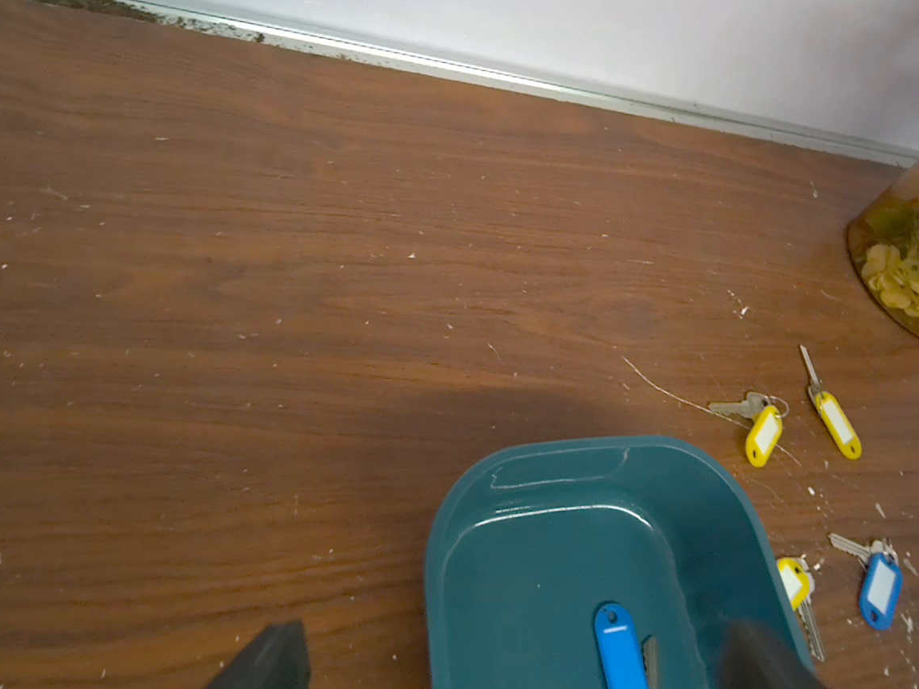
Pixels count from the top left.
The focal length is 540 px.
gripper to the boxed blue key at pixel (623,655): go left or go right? Right
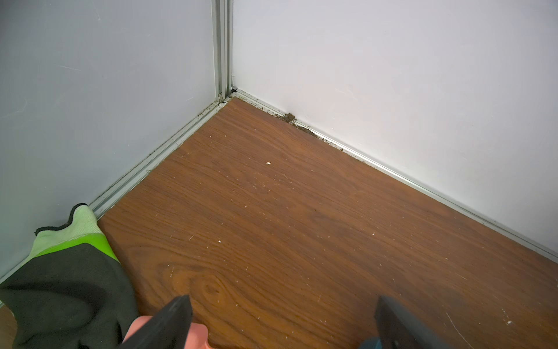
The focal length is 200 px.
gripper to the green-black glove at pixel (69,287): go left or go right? Left
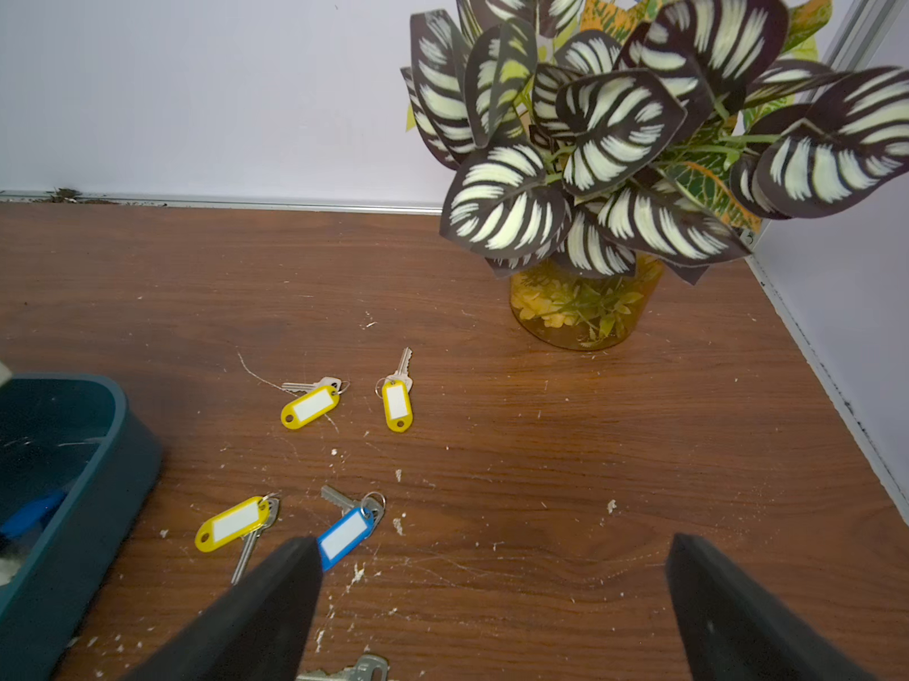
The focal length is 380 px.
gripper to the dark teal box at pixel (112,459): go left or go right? Left
